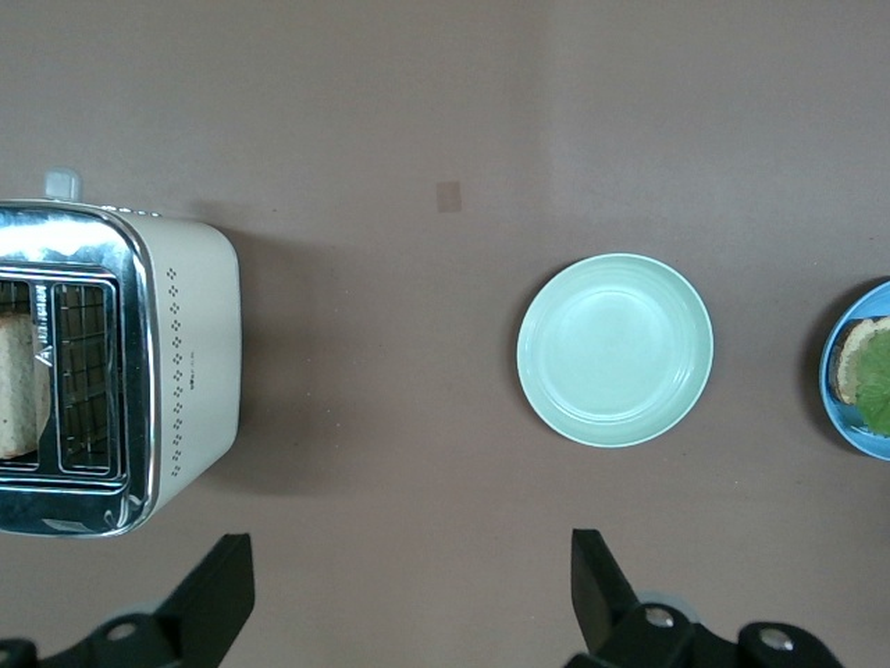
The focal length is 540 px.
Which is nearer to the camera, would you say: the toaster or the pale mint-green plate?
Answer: The toaster
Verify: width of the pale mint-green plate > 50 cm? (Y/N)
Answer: N
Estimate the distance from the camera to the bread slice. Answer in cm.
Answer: 38.8 cm
